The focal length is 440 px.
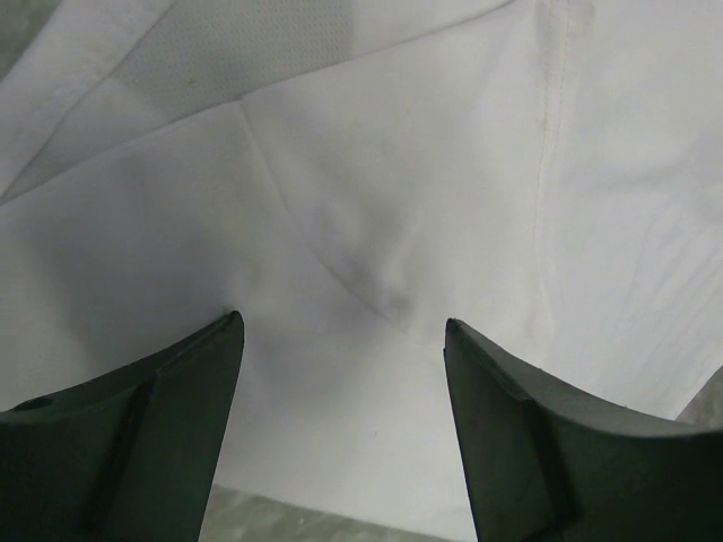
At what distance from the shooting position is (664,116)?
22.9 centimetres

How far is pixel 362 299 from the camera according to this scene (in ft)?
0.600

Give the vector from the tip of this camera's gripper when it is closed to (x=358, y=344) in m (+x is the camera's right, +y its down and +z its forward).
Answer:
(0.005, 0.013, 0.045)

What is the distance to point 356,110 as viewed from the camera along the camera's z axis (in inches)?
5.73

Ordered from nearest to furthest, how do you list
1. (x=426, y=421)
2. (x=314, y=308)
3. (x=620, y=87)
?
(x=314, y=308) < (x=620, y=87) < (x=426, y=421)

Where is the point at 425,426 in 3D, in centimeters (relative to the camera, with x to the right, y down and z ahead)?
(3.7, 8.6, 24.8)

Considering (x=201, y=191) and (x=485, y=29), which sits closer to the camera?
(x=201, y=191)

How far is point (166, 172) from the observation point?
0.411 feet

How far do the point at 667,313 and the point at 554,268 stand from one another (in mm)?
173

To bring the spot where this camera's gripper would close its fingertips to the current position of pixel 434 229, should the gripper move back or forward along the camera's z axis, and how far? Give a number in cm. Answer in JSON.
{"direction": "forward", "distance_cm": 3.6}

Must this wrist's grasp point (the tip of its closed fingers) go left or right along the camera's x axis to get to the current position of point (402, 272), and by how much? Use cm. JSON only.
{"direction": "right", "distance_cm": 2.4}

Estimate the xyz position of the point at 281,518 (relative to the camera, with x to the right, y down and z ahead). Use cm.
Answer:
(-4.0, 12.4, 22.3)

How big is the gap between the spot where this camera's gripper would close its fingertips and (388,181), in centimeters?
5.6

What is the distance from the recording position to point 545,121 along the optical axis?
18.9cm

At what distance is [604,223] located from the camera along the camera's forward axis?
245 millimetres

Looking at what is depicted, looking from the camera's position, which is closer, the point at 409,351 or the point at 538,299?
the point at 409,351

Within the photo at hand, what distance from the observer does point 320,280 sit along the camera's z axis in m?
0.169

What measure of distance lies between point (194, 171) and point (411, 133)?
77 mm

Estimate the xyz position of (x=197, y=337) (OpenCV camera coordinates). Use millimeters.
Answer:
(-44, 17, 120)

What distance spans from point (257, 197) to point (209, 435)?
0.072 m

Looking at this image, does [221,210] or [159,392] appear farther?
[221,210]

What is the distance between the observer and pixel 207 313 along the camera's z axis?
0.152 metres

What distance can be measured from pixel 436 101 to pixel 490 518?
5.19 inches

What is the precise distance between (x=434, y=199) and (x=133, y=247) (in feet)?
0.363

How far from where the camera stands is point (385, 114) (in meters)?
0.151

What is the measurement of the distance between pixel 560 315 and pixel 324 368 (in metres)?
0.157

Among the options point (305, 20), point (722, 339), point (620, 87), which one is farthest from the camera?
point (722, 339)
